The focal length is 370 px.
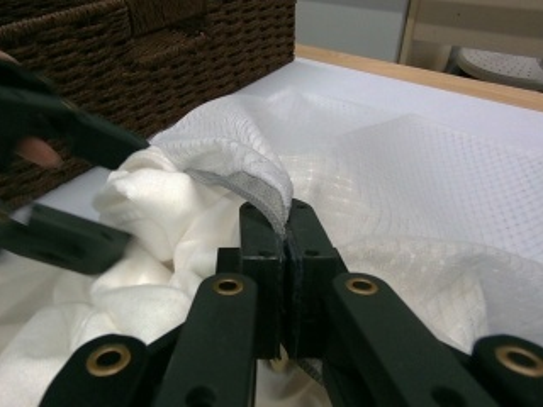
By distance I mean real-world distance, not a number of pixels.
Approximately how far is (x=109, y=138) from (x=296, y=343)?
6.05 inches

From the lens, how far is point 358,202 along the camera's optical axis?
25.8 cm

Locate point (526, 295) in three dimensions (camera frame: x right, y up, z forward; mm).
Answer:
(126, -46, 193)

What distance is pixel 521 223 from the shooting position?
9.58 inches

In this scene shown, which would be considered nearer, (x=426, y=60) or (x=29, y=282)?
(x=29, y=282)

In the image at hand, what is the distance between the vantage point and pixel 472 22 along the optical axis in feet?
4.064

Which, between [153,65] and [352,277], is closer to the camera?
[352,277]

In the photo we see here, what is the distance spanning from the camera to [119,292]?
0.118 metres

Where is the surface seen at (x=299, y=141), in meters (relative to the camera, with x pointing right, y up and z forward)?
(0.024, 0.054, 0.325)

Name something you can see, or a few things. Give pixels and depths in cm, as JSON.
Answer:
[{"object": "cloth", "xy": [160, 229], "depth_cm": 13.9}]

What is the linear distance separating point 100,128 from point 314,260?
0.500 feet

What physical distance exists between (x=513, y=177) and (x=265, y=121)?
0.668ft

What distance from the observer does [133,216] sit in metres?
0.142

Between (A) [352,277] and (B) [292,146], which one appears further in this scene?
(B) [292,146]

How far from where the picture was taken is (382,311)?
0.210 feet

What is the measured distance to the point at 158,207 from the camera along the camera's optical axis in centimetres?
13.4

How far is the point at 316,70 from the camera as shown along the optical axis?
445 mm

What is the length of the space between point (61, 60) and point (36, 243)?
0.603ft
